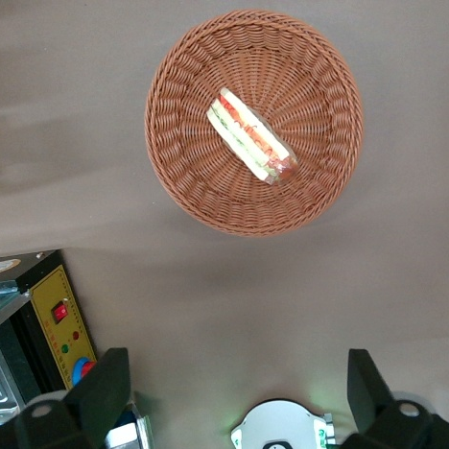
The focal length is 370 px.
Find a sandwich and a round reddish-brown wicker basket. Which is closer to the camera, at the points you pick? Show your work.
Sandwich: pixel (250, 136), depth: about 45.7 cm
Round reddish-brown wicker basket: pixel (185, 183), depth: about 53.8 cm
Comparison: 45.7 < 53.8
Closer: sandwich
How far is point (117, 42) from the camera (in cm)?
50.7
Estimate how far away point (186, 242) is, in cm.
60.4
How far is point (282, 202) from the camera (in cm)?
56.5
